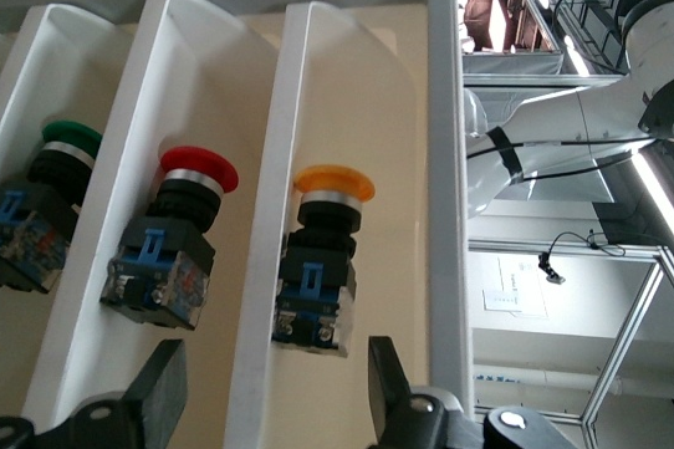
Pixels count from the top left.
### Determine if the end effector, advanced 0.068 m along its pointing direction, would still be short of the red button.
nope

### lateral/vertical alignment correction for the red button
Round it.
left: 0.04 m, up: 0.04 m

